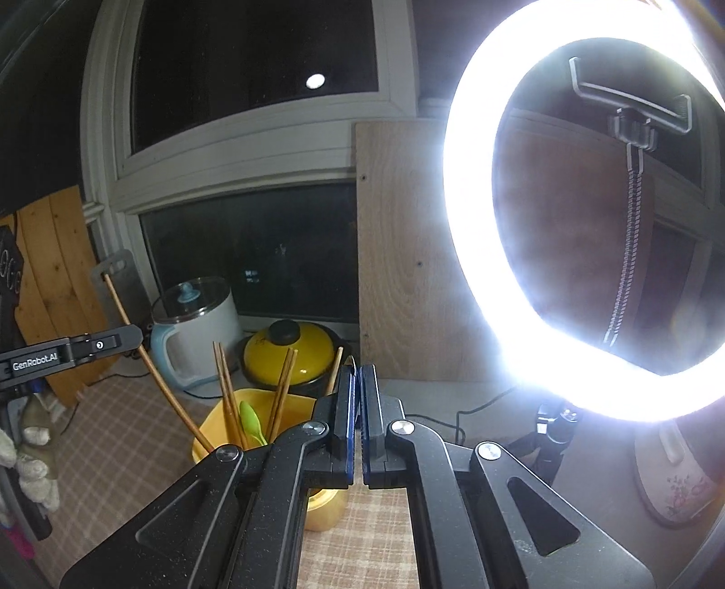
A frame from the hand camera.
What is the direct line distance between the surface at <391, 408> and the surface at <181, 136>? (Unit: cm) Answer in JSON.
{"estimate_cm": 57.2}
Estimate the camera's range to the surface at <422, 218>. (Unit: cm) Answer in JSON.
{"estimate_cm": 36.2}
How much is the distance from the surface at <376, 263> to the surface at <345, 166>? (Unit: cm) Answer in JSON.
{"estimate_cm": 15.2}
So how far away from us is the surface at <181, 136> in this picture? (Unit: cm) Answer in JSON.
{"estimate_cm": 38.2}
